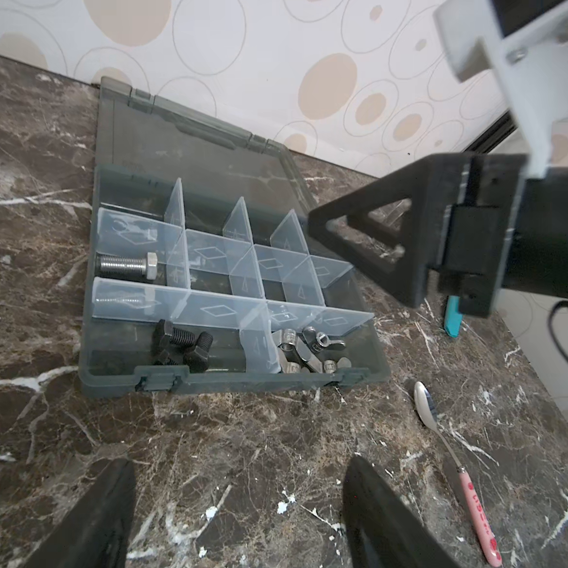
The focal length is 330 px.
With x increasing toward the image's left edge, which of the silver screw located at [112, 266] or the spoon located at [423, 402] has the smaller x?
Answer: The spoon.
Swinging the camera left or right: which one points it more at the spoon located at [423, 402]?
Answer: Right.
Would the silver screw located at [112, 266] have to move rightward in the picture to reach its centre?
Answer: Yes.
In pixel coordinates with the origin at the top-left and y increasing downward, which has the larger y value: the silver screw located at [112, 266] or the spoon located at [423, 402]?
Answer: The spoon.
